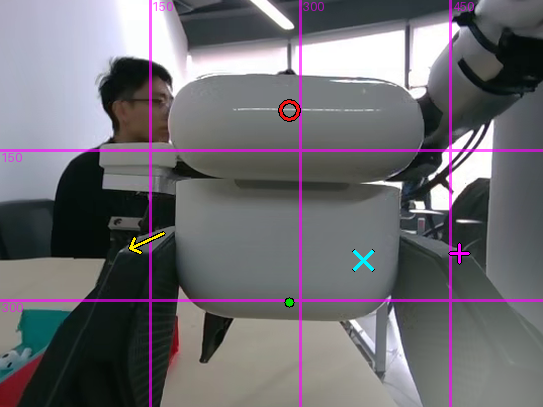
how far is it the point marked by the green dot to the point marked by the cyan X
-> 1.8 cm.
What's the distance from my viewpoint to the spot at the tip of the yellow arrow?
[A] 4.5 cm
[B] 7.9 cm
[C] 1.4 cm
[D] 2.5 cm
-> [B]
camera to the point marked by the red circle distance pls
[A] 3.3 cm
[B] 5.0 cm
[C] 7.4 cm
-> [C]
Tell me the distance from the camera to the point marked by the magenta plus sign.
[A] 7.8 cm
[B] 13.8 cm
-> [A]
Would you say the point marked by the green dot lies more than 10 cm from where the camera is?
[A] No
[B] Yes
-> [A]
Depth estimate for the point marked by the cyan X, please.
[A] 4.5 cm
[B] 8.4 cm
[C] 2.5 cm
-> [B]
